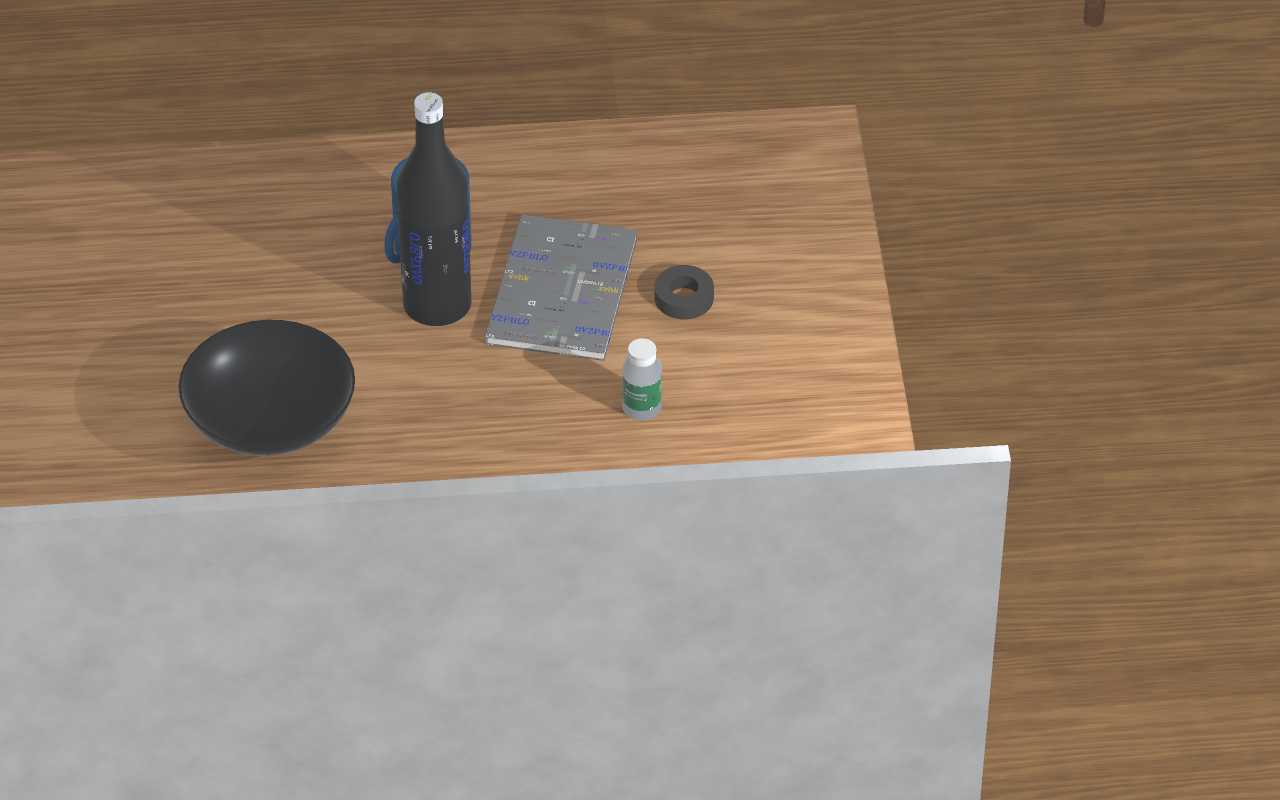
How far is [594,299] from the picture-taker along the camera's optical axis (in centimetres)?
501.2

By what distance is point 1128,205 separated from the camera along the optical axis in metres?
6.09

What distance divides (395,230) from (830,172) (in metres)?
0.52

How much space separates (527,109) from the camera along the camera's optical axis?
6217 mm

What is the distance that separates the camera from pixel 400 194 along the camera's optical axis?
192.17 inches

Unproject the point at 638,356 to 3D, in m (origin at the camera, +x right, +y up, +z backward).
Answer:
(-0.002, 0.046, -4.845)

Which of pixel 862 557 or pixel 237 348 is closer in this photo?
pixel 862 557

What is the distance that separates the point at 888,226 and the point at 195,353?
56.26 inches

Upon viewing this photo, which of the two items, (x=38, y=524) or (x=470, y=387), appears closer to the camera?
(x=38, y=524)

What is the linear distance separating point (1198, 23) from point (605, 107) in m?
0.84

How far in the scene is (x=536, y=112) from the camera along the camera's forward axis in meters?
6.21

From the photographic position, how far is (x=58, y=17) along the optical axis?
634.4 cm

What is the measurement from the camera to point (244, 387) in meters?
4.93

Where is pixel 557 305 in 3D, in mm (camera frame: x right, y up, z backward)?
(-91, 104, -5005)

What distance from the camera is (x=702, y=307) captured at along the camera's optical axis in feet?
16.42

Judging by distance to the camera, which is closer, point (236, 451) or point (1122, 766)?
point (236, 451)

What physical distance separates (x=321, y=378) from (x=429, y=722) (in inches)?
24.17
